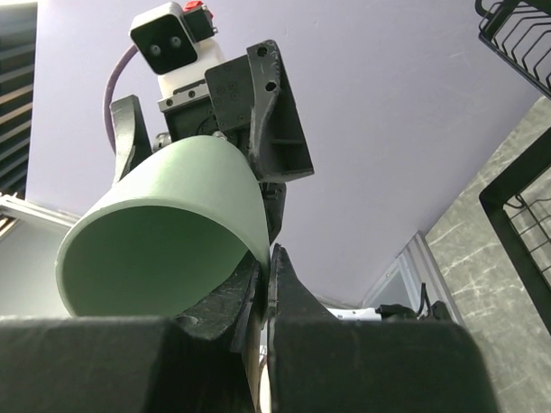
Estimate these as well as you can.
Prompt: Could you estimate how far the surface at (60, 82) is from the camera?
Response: 67.7 cm from the camera.

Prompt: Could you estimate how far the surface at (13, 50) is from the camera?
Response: 237.4 cm from the camera.

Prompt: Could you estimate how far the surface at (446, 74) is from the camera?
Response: 61.8 cm from the camera.

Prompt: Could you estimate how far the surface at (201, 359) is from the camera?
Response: 4.7 cm from the camera.

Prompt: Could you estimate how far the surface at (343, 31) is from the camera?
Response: 59.3 cm from the camera.

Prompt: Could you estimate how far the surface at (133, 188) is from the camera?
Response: 11.8 cm from the camera.

